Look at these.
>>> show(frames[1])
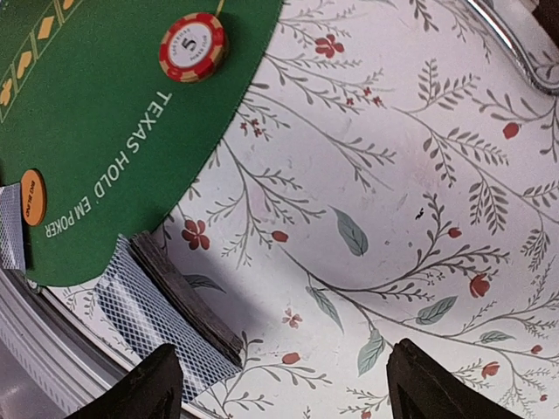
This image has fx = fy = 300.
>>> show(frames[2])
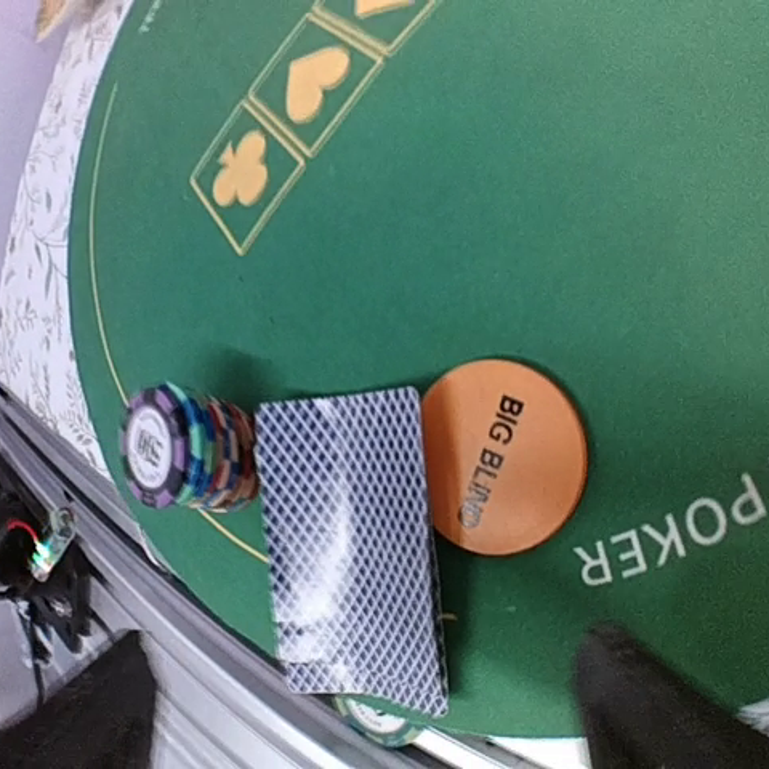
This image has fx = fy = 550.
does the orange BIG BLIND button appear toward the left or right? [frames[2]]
right
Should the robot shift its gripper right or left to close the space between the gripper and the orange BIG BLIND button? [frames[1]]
left
